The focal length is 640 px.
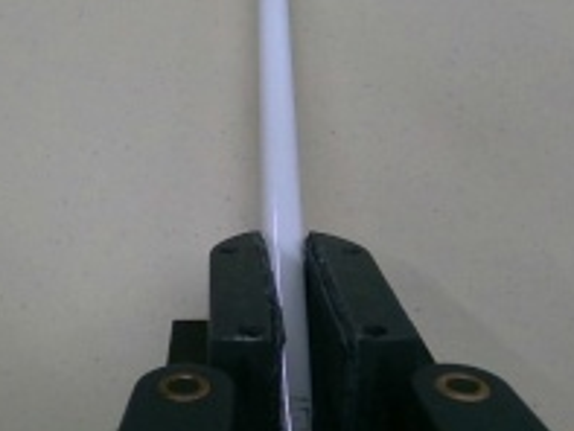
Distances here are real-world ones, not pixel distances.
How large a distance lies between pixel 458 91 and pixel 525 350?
2.28 inches

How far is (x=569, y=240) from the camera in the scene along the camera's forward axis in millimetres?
128

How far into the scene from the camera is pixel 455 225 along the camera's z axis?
0.128 meters

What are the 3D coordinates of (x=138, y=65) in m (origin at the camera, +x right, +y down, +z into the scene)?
(-0.033, -0.033, 0.140)

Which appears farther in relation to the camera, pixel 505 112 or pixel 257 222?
pixel 505 112

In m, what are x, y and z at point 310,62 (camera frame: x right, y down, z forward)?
(0.005, -0.034, 0.144)

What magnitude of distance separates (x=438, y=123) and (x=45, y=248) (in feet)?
0.278

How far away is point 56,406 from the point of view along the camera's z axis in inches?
4.15

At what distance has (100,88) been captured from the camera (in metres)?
0.136

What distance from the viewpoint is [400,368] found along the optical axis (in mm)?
75

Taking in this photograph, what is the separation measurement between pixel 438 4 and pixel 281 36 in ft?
0.131

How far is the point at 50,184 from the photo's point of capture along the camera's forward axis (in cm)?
12.5

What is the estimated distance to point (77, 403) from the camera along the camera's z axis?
10.6 cm

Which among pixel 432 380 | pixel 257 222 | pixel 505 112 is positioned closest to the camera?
pixel 432 380

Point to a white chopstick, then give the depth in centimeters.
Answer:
(275, 117), 13.1 centimeters

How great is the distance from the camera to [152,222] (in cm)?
12.3

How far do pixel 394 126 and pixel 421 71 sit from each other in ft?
0.054

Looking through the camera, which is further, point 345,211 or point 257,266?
point 345,211
